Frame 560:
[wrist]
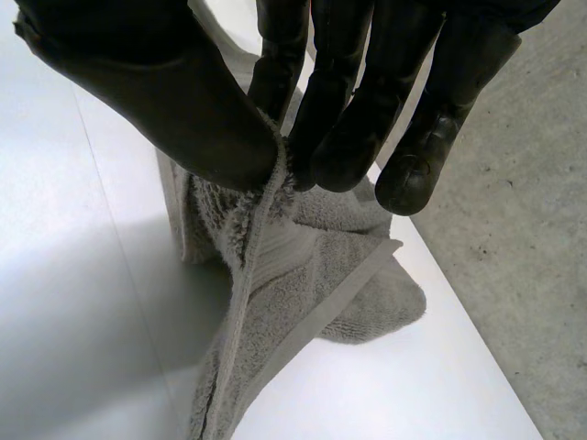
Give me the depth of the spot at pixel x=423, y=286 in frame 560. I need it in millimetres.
553 mm
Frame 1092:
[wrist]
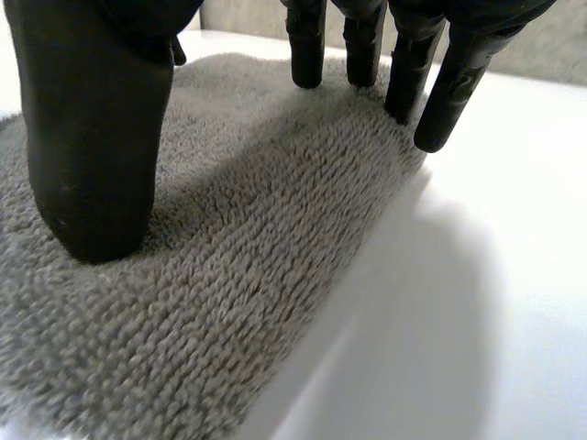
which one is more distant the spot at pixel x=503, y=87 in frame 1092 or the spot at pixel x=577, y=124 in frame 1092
the spot at pixel x=503, y=87 in frame 1092
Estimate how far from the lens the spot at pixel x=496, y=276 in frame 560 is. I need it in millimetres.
580 mm
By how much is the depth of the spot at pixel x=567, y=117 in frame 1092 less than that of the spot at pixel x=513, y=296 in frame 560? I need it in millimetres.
160 mm
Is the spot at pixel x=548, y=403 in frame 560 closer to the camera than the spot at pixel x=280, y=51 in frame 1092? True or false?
true
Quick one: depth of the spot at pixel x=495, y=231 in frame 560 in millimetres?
579 mm
